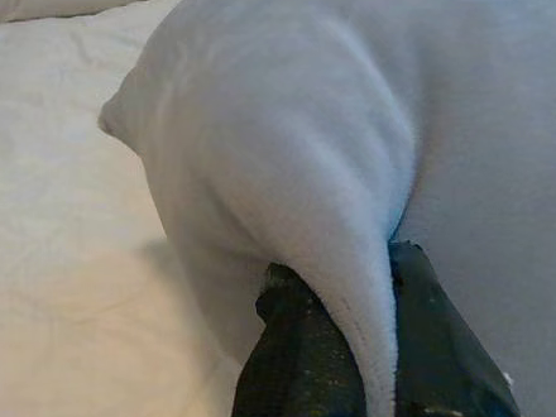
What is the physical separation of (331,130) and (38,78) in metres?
0.750

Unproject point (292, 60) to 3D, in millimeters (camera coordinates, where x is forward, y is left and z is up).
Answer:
(116, -3, 33)

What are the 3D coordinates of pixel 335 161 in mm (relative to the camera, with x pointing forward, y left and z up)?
(88, -10, 8)

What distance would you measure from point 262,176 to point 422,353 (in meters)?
0.043

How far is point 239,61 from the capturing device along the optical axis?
0.130 metres

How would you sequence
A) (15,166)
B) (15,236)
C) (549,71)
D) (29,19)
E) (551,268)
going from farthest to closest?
1. (29,19)
2. (15,166)
3. (15,236)
4. (549,71)
5. (551,268)

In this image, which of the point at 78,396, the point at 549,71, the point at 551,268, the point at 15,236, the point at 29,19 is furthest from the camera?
the point at 29,19

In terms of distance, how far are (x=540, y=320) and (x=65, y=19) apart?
0.984 meters

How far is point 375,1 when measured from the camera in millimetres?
130

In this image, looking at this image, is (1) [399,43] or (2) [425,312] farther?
(1) [399,43]

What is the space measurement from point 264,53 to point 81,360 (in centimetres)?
28.4

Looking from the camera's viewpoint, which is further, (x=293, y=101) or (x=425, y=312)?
(x=293, y=101)

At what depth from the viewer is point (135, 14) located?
2.947ft

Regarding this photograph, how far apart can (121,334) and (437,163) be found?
0.300 m

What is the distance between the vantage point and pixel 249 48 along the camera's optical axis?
0.133 metres

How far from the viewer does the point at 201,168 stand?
11.4cm

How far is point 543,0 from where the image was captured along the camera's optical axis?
4.96 inches

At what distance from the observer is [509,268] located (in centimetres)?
9.6

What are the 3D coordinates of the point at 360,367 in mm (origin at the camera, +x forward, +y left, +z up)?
(63, -10, -20)

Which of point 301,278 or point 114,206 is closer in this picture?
point 301,278

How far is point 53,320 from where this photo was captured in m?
0.371

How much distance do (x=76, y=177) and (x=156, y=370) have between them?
267 mm

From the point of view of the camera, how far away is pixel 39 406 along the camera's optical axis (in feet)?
1.037
